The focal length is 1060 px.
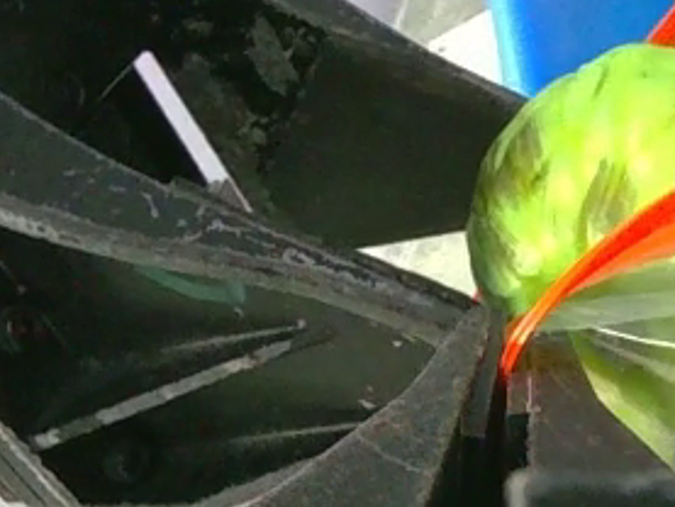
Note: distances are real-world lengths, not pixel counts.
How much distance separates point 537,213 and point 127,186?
0.056 metres

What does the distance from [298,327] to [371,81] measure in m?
0.054

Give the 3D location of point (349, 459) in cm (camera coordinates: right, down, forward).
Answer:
(0.1, 1.8, 9.6)

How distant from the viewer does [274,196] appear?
218 mm

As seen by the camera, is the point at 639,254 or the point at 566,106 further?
the point at 566,106

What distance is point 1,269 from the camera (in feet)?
0.552

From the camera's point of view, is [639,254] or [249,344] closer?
[639,254]

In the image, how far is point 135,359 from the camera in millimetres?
174

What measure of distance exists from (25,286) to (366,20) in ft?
0.241

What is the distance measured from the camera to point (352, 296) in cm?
15.3

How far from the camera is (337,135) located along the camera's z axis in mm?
203

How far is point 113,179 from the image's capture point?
0.500 feet

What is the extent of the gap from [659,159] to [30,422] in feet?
0.328

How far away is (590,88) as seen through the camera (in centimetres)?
15.2

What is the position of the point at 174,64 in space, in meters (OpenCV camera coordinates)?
(-0.030, -0.036, 0.207)

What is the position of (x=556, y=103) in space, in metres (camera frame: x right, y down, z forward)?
(0.034, -0.023, 0.159)

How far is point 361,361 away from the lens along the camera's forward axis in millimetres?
160

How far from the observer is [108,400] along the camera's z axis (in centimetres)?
17.2

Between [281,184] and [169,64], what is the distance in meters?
0.031

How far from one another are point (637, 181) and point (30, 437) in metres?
0.097
